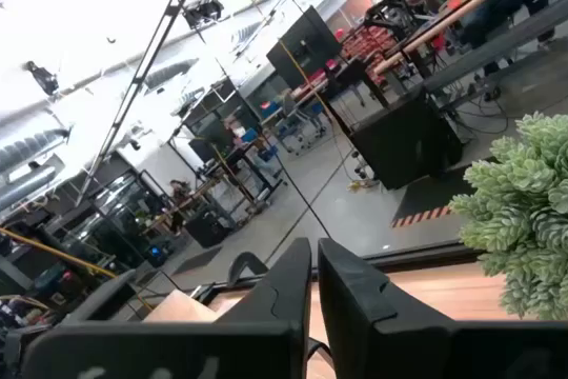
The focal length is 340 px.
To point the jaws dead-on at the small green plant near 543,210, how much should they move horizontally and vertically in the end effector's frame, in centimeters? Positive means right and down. [14.2, 2.5]
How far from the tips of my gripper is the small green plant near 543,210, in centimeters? 16.8
